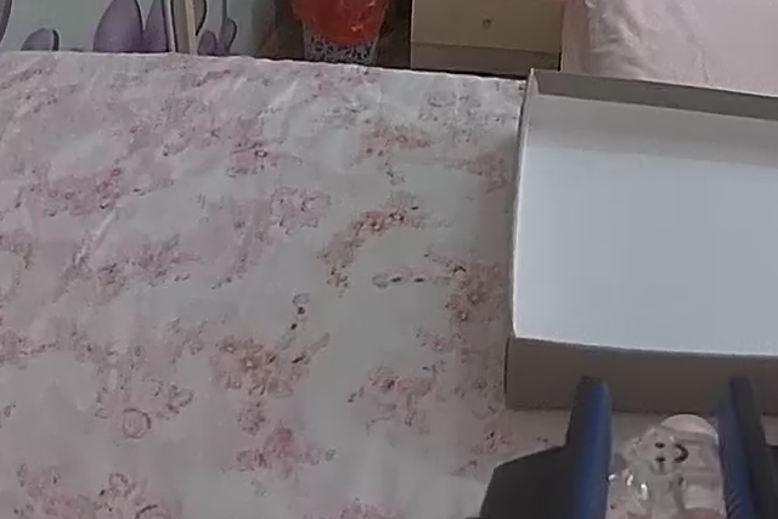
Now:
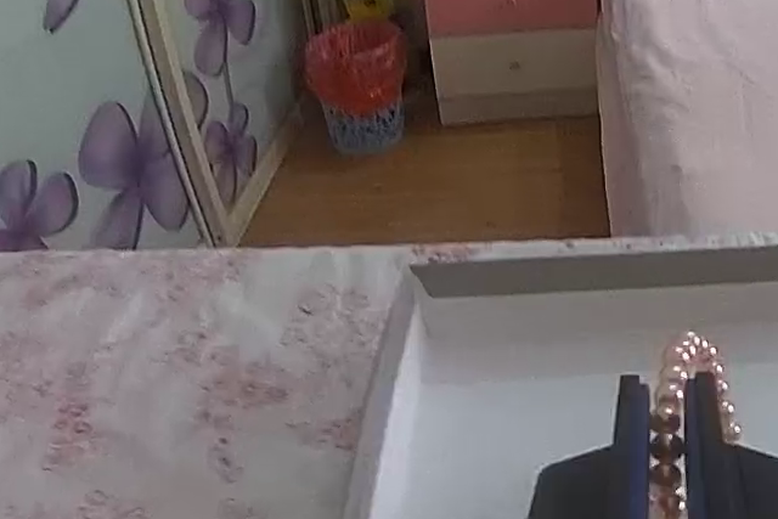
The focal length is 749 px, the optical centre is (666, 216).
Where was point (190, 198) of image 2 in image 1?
hidden
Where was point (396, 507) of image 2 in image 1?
[520, 198]
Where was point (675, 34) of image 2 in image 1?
[645, 9]
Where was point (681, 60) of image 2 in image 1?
[649, 30]
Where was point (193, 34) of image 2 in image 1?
out of view
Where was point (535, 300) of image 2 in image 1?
[604, 106]
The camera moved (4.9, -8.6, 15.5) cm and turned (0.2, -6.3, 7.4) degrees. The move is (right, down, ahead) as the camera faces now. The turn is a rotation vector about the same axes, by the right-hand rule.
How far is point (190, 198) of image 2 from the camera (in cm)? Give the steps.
In image 1: hidden, so can't triangulate
Depth ≈ 131.9 cm
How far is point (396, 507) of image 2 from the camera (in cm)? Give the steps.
In image 1: (520, 198)
Lens distortion: too large to triangulate
Depth ≈ 19.9 cm
